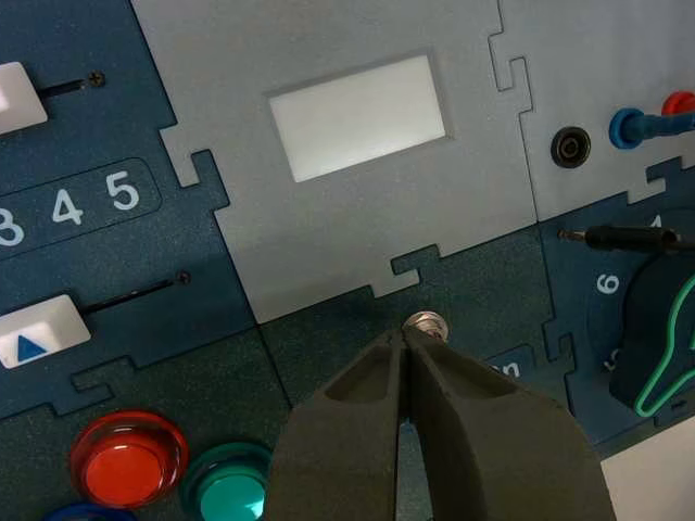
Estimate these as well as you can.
* **pixel (214, 257) z-depth:** 13.9 centimetres
* **pixel (68, 289) z-depth:** 13.3 centimetres
* **pixel (609, 441) depth value:** 18.8 centimetres
* **est. distance pixel (609, 441) to pixel (101, 234):** 20.2 centimetres
* **pixel (21, 98) distance to camera:** 11.2 centimetres
* **real distance pixel (68, 289) to pixel (214, 257):** 4.0 centimetres
* **measured depth of pixel (571, 130):** 15.1 centimetres
